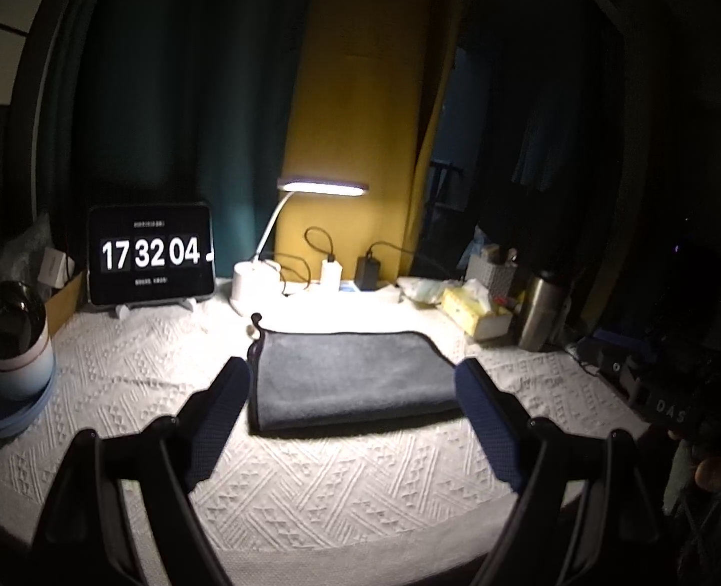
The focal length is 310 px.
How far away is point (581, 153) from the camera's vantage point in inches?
37.43

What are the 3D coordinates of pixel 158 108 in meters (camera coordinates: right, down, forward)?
(-0.387, -0.350, 0.415)

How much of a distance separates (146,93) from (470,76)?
1.234m

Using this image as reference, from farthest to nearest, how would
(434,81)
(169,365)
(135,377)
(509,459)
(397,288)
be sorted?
(397,288)
(434,81)
(169,365)
(135,377)
(509,459)

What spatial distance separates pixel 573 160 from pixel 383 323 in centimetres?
116.2

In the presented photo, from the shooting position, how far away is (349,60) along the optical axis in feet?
1.490

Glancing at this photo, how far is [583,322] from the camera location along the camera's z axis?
3.441 feet

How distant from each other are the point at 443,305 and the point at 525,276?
30.5 cm

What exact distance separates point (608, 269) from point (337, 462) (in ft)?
4.031

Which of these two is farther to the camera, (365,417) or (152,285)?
(152,285)

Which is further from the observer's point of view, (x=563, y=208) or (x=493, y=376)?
(x=563, y=208)

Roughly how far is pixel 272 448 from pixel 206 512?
0.109 metres

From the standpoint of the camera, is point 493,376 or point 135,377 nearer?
point 135,377

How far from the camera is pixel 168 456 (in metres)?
0.061

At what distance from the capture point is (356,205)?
612 mm

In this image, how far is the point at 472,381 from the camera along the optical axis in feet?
0.329

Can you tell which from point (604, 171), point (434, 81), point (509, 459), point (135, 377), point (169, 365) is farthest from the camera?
point (604, 171)

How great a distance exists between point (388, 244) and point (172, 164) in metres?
0.494

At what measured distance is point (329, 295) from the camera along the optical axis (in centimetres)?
61.8

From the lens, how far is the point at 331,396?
36.9 centimetres

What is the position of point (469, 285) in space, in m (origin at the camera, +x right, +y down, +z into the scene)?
(0.226, -0.014, 0.611)

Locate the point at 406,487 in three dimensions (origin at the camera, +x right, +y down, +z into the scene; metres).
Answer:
(0.050, 0.206, 0.276)

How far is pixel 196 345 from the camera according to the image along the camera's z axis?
41.5 cm
